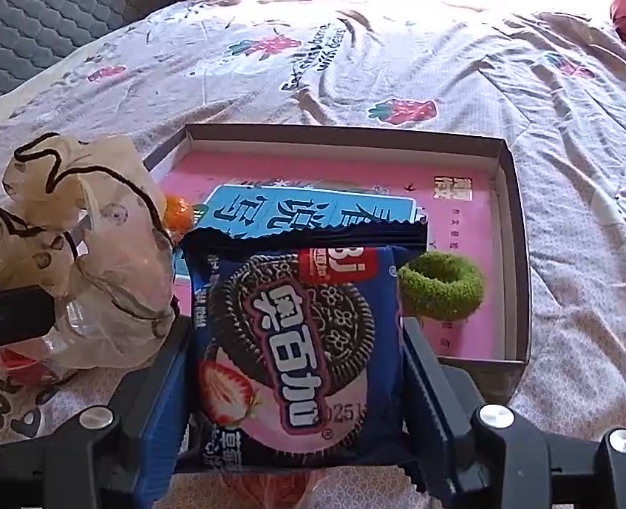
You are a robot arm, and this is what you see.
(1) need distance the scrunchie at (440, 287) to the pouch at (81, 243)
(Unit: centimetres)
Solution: About 15.7 centimetres apart.
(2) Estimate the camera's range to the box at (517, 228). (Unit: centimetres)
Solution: The box at (517, 228) sits about 27.3 centimetres away.
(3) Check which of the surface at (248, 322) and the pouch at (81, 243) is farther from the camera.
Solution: The pouch at (81, 243) is farther.
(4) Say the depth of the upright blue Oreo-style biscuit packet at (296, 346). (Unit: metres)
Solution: It's about 0.103 metres away.
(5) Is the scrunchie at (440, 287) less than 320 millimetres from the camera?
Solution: yes
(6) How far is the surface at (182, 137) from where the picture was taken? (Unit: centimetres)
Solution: Maybe 42.2 centimetres.
